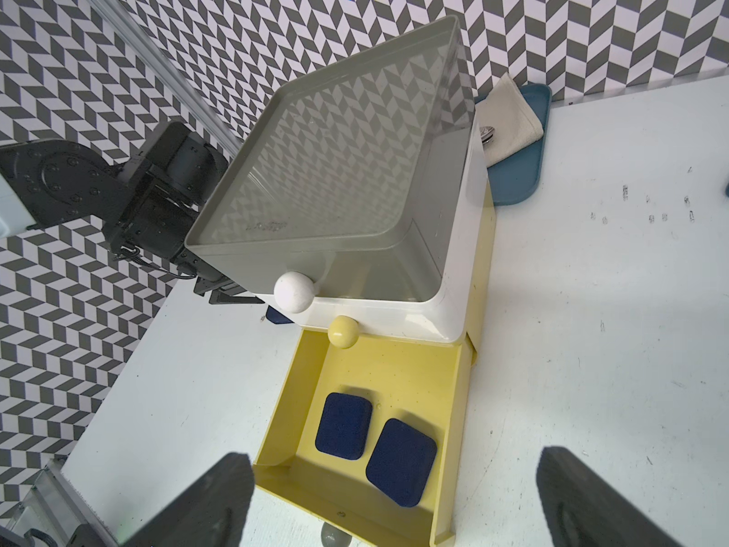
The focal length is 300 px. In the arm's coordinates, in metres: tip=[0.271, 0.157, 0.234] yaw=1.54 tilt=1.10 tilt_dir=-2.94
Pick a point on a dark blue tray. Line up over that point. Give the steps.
Dark blue tray: at (524, 161)
Where the gripper would land: (481, 492)
Gap right in the picture ≈ 0.120 m
Gap up in the picture ≈ 0.349 m
Picture right, in the arm's axes = (cos(yaw), sin(yaw)) = (cos(1.54), sin(1.54)) = (0.031, 1.000)
Picture up, in the arm's axes = (-sin(yaw), cos(yaw)) = (-1.000, 0.031)
Move = gap right · picture right + gap up · picture up = 0.120 · (0.031, 1.000) + 0.349 · (-1.000, 0.031) = (-0.345, 0.131) m
Goal = tip + move = (0.271, 0.157) + (-0.345, 0.131) = (-0.074, 0.288) m
Length of the move = √((-0.345)² + 0.131²) = 0.369 m
Lined up before the move (within 0.02 m)? 0.369 ≥ 0.02, so no
